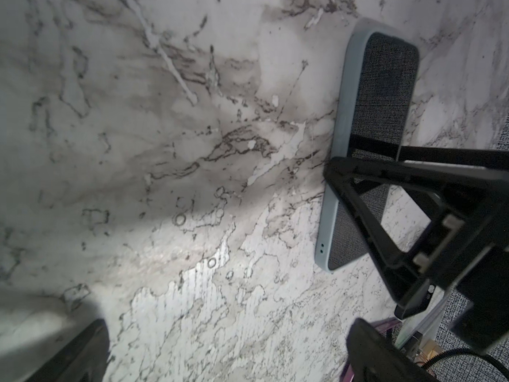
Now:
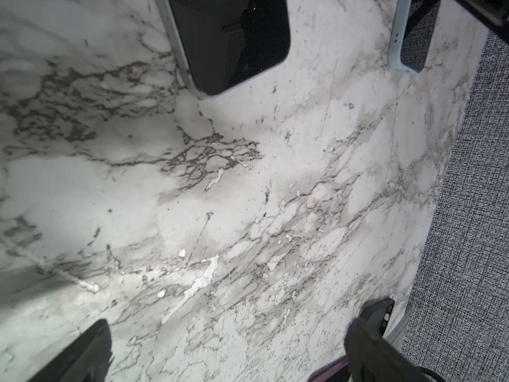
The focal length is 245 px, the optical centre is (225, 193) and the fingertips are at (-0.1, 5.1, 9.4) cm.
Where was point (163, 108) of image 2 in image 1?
out of view
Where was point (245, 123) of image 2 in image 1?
out of view
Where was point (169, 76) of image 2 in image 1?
out of view
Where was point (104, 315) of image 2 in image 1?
[198, 141]
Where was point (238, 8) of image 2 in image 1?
out of view
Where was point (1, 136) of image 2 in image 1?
out of view
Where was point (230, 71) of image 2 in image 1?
out of view
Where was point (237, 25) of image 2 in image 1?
out of view
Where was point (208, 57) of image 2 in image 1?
out of view
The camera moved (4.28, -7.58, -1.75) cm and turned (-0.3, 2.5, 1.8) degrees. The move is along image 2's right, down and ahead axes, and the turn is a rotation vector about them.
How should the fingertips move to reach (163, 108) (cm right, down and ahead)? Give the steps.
In image 1: out of view, so can't triangulate
Depth: about 11.3 cm
Right of the camera: about -2.9 cm
Down from the camera: about -3.7 cm
Offset = (right, down, depth) - fingertips = (-2.9, -3.7, 11.3) - (-0.1, 5.1, 9.4) = (-2.8, -8.8, 1.9) cm
Between the fingers? no
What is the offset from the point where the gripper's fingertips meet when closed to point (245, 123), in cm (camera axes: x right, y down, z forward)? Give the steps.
In image 1: out of view, so can't triangulate
Depth: about 14.5 cm
Right of the camera: about 1.2 cm
Down from the camera: about -3.9 cm
Offset = (right, down, depth) - fingertips = (1.2, -3.9, 14.5) - (-0.1, 5.1, 9.4) = (1.3, -9.0, 5.1) cm
Between the fingers? no
